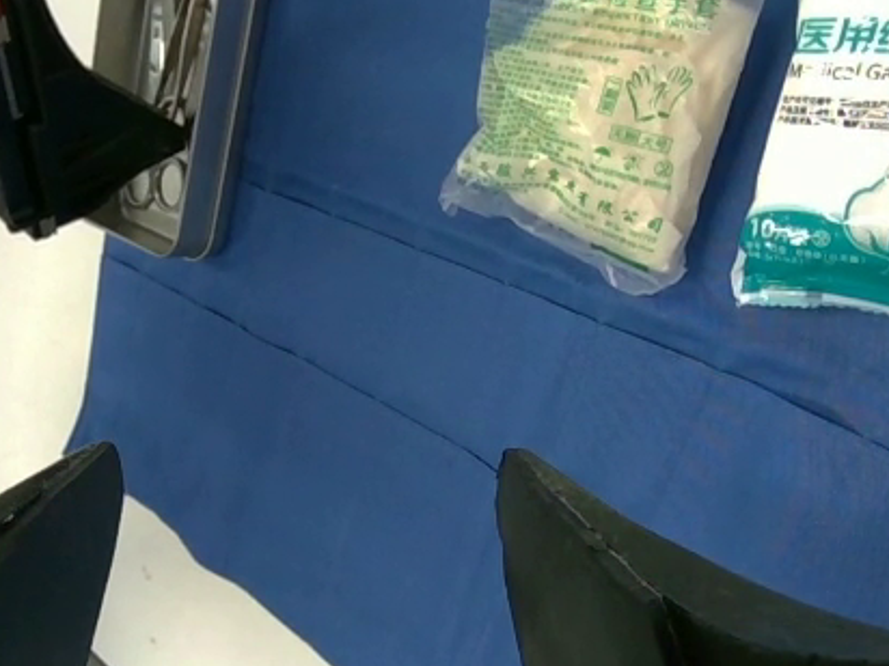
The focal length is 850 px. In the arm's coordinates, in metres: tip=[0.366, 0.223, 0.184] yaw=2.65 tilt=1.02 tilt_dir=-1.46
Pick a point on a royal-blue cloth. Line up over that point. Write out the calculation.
Royal-blue cloth: at (313, 393)
Going straight down, the gripper lands at: (678, 379)
Offset right in the image ~ -0.162 m
Offset up in the image ~ -0.020 m
Image right, in the arm's axes = (cos(yaw), sin(yaw)) = (cos(2.65), sin(2.65)) = (-0.882, 0.472)
Image up, in the arm's axes = (-sin(yaw), cos(yaw)) = (-0.472, -0.882)
Move = offset right * image right + offset up * image up = -0.162 * (-0.882, 0.472) + (-0.020) * (-0.472, -0.882) = (0.152, -0.059) m
New position = tip + move = (0.366, 0.223) + (0.152, -0.059) = (0.518, 0.164) m
Length of the move = sqrt(0.152**2 + (-0.059)**2) = 0.163 m
Lined up before the move (within 0.02 m)? 0.163 >= 0.02, so no
